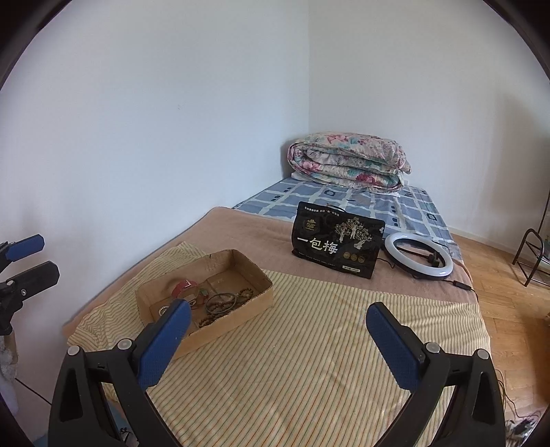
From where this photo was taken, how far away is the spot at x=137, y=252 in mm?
554
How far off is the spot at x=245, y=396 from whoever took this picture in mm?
264
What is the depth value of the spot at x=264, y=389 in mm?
275
